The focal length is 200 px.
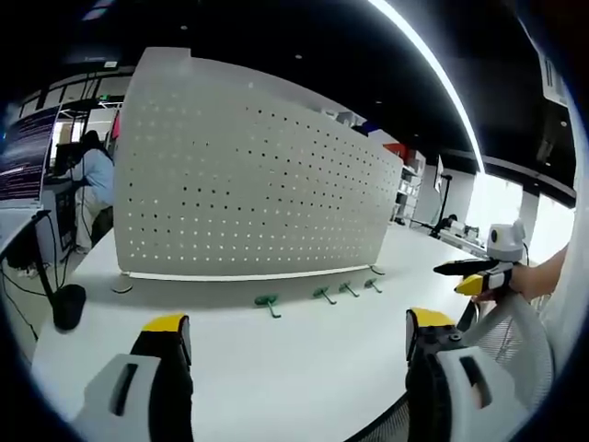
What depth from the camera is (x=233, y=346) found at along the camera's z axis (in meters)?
0.223

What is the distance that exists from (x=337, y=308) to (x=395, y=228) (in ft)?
4.879

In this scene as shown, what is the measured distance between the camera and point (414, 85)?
1.968 metres

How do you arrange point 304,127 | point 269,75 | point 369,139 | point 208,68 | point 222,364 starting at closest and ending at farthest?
1. point 222,364
2. point 304,127
3. point 369,139
4. point 208,68
5. point 269,75

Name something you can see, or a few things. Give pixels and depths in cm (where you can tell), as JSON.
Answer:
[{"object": "white table", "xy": [277, 368], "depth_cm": 20.4}, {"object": "white pegboard", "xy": [248, 175], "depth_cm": 33.4}, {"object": "seated person", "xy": [91, 180]}]

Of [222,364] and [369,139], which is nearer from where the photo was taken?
[222,364]

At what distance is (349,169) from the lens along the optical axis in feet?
1.446

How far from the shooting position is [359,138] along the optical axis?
426 mm

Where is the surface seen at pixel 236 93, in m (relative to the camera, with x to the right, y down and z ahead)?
(-0.105, -0.228, 0.270)

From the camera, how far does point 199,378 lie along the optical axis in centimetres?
15.3

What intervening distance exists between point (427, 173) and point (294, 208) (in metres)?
5.726

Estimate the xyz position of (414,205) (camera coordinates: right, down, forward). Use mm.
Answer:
(3012, -493, 4337)

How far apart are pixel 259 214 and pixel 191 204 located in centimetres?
12.9

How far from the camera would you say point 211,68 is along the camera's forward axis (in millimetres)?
1886

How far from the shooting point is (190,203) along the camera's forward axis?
0.299m

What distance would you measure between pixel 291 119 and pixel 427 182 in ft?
18.413

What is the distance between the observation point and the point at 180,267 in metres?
0.321

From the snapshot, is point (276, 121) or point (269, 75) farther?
point (269, 75)
